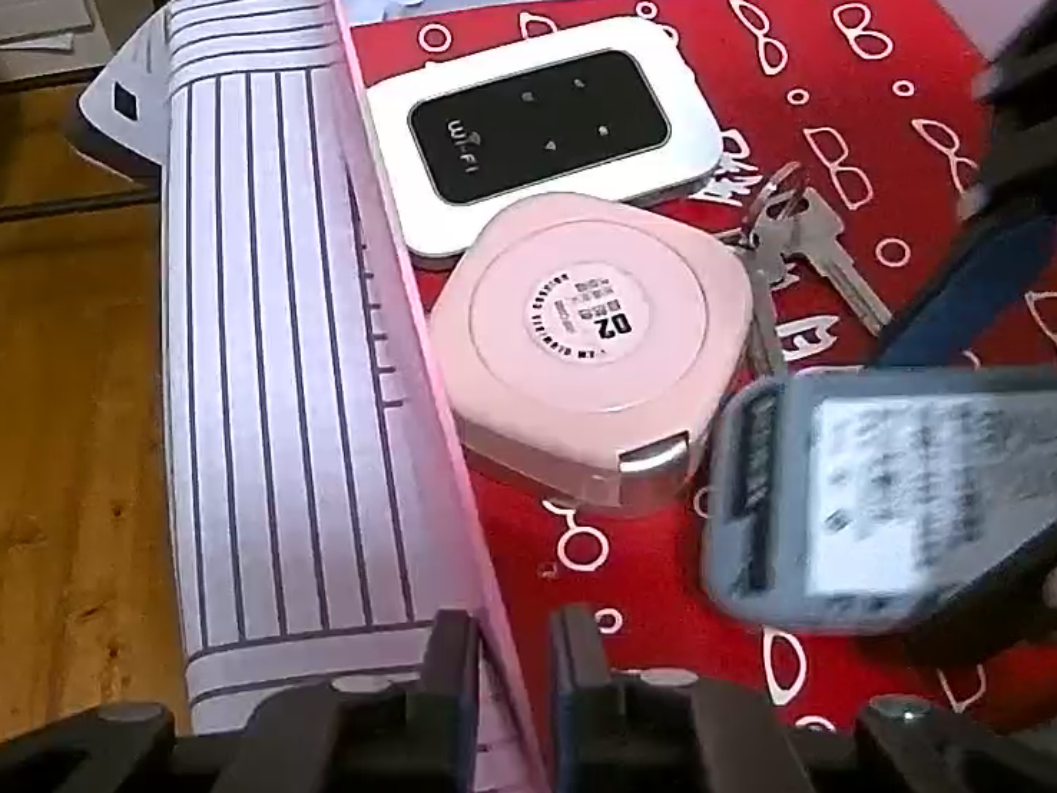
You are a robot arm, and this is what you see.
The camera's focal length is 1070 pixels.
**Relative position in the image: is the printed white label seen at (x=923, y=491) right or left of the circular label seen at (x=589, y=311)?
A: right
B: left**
A

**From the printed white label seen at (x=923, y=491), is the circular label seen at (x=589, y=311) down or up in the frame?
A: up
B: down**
A

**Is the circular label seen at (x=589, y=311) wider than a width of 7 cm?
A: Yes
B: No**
B

